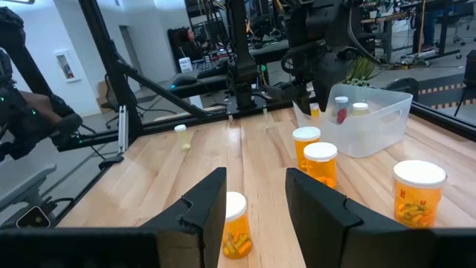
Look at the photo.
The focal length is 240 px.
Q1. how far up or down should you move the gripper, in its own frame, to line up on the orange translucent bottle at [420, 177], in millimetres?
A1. Down: 73mm

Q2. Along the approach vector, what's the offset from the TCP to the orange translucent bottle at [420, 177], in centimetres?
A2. 12.1cm

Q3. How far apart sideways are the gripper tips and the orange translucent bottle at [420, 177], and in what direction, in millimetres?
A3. Right: 181mm

